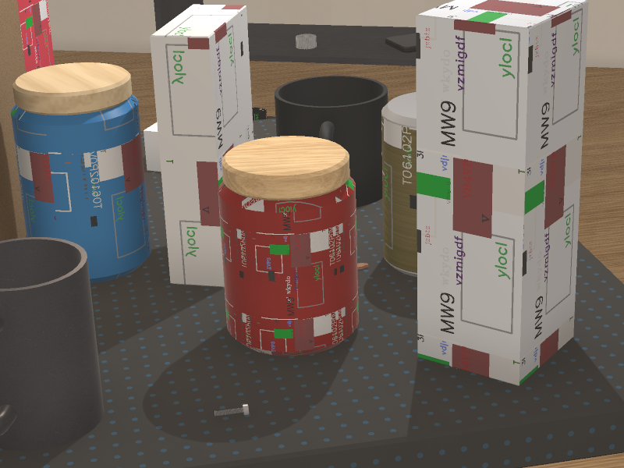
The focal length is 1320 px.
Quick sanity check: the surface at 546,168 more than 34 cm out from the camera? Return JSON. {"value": true}
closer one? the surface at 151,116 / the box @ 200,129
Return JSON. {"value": "box @ 200,129"}
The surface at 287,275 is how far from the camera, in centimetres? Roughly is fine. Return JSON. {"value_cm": 76}
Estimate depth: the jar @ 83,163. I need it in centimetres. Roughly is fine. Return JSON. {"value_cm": 85}
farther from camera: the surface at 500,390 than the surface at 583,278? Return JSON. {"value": false}
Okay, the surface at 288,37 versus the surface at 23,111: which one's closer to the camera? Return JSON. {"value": "surface at 23,111"}
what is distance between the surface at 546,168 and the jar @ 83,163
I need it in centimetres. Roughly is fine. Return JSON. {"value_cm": 31}
